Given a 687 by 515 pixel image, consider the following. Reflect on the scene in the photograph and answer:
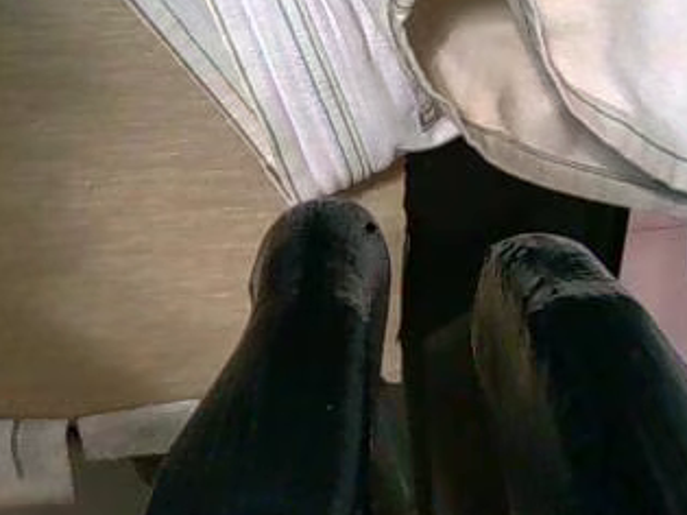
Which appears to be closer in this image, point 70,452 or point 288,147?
point 288,147

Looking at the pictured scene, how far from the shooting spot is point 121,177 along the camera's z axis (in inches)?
16.26

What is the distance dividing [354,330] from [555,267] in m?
0.024

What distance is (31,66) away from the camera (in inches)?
14.85

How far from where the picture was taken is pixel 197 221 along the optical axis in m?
0.430

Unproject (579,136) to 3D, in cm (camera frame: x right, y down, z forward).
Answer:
(9.5, -4.9, 35.1)

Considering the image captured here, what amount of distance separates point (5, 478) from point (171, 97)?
0.904 ft

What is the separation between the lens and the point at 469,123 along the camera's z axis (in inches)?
13.73

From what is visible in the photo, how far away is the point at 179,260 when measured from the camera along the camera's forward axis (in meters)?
0.445

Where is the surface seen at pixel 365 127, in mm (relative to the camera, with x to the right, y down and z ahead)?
(8, -53, 356)

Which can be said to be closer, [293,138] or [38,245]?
[293,138]

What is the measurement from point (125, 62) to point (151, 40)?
16 millimetres

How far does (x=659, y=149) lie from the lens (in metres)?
0.322

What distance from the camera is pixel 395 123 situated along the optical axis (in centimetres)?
35.5

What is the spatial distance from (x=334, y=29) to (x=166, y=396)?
0.853 feet

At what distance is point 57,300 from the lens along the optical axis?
1.518 ft

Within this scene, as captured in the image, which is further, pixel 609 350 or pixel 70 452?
pixel 70 452

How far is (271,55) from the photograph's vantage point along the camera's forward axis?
342 mm

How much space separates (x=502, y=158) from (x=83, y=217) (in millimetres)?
205

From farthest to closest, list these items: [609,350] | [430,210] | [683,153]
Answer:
[430,210] > [683,153] > [609,350]

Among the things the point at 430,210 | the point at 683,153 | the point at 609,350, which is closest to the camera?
the point at 609,350

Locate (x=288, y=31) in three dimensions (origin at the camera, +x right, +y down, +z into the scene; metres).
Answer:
(-0.022, -0.088, 0.338)

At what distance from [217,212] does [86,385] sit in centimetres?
14.6
